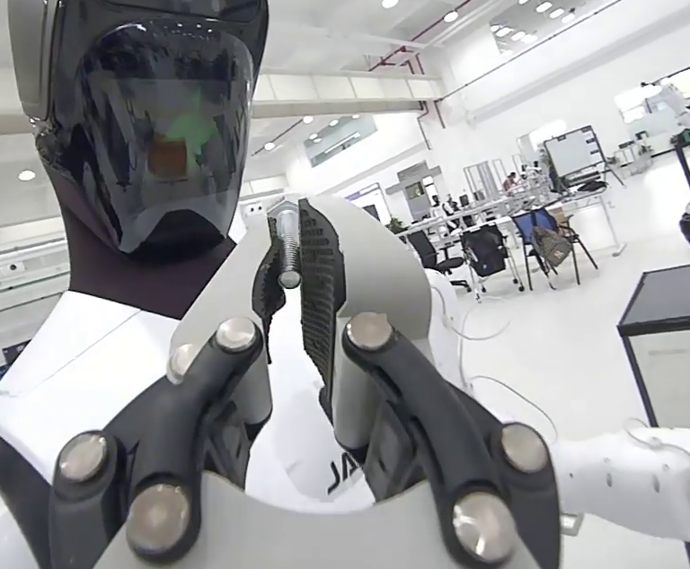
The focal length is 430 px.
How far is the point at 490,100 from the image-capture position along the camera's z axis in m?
6.898

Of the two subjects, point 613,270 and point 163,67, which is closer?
point 163,67

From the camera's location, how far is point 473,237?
4.211 meters

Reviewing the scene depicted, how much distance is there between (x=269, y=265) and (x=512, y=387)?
2828mm

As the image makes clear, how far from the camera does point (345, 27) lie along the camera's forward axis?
5.846 m

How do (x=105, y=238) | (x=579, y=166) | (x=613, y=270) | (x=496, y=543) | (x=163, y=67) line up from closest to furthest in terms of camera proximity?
(x=496, y=543)
(x=163, y=67)
(x=105, y=238)
(x=613, y=270)
(x=579, y=166)

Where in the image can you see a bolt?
[288, 248]

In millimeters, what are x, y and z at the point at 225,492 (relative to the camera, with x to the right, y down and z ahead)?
(-18, 30, 66)

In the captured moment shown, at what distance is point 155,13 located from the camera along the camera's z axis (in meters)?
0.232

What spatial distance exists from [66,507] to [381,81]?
299.16 inches

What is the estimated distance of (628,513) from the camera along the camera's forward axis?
49.4 centimetres

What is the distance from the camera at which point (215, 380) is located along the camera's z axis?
0.081 meters

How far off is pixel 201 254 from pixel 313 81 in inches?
270.36

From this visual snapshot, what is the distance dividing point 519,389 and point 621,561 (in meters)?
1.242

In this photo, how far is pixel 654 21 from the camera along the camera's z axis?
565.7 centimetres

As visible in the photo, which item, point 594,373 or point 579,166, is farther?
point 579,166

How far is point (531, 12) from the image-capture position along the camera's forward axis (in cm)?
638.1

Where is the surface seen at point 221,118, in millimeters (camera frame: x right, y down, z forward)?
(-90, -116, 291)
